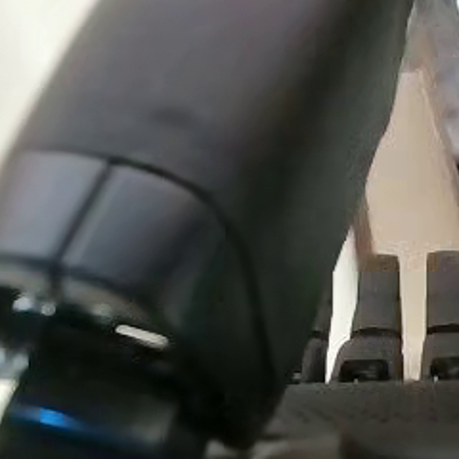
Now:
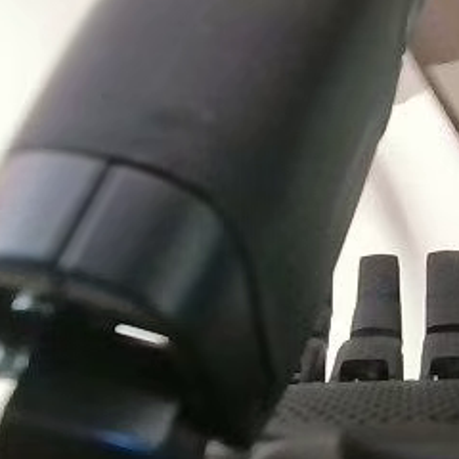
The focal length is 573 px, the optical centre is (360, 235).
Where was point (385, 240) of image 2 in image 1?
hidden
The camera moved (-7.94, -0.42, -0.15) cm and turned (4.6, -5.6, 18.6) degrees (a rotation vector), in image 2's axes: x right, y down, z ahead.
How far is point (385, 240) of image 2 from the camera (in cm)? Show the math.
In image 1: hidden, so can't triangulate
Depth by eye: about 32.6 cm
